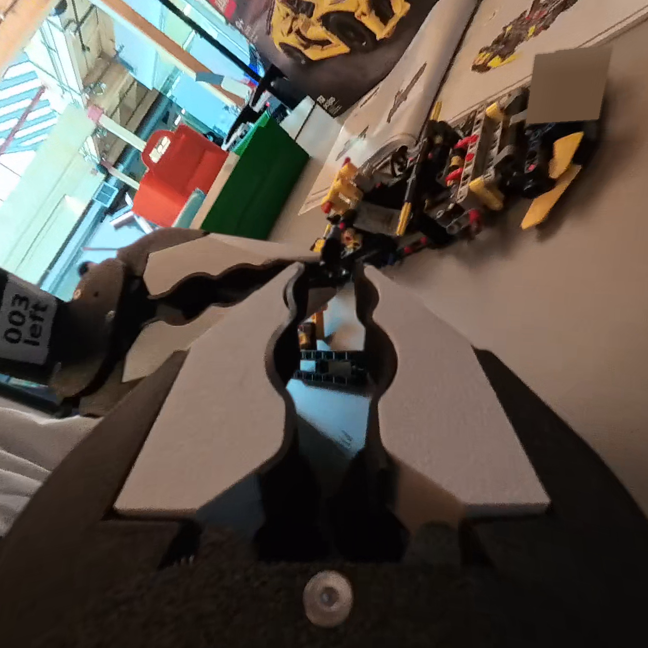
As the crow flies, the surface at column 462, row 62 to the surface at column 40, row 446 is 51 cm.
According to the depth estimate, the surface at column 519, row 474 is 7 cm from the camera.
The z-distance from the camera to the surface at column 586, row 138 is 20 cm.
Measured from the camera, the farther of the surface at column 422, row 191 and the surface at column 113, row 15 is the surface at column 113, row 15.
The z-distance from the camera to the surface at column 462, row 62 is 38 cm.
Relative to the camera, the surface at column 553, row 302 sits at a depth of 18 cm.
